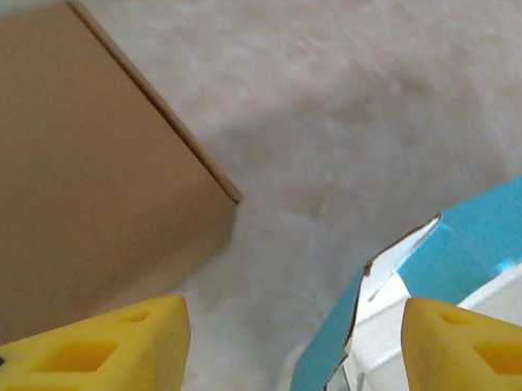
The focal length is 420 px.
How far would my fingertips travel in a straight line to get to the teal-and-white cardboard box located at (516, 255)? 7.7 cm
